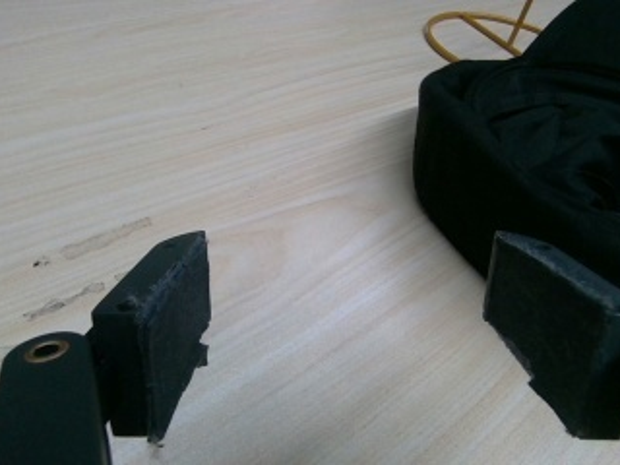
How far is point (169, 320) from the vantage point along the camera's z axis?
7.7cm

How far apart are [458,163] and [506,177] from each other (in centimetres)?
2.6

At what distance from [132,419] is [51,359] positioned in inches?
0.70

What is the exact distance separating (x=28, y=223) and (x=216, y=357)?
0.111 metres

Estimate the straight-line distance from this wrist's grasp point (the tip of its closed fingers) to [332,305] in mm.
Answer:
74

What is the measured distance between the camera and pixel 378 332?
0.176 meters

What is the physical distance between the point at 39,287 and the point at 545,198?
0.689 ft

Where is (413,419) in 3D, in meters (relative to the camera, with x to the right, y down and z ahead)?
(0.038, 0.069, 0.153)

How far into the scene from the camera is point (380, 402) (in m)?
0.156

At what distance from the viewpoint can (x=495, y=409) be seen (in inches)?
6.29

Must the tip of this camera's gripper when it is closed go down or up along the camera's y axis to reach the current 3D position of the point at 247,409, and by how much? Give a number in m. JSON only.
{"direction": "down", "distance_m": 0.055}

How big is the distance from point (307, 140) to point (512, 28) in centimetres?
32.9

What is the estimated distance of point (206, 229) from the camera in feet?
0.666

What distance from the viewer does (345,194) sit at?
232 millimetres

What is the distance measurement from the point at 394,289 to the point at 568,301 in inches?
4.68

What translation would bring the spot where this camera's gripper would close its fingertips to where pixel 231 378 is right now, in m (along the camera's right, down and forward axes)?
(-0.039, 0.047, 0.042)

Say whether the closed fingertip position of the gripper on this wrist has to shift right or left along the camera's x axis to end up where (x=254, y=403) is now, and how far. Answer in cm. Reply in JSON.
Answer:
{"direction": "left", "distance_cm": 3.0}

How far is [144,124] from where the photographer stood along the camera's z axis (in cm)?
25.2

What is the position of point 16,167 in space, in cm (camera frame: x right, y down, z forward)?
(-15.1, -3.3, 21.5)

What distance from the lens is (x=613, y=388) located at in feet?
0.225

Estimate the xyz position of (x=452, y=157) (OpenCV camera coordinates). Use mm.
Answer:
(69, -36, 203)

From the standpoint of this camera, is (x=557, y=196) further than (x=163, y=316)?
Yes

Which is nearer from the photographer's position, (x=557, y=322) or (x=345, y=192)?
(x=557, y=322)

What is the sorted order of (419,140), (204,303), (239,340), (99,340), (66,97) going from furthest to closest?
(66,97) > (419,140) > (239,340) > (204,303) > (99,340)

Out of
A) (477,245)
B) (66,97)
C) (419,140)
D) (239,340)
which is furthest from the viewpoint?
(66,97)

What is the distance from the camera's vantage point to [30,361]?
0.202ft

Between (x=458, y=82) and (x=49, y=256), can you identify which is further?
(x=458, y=82)
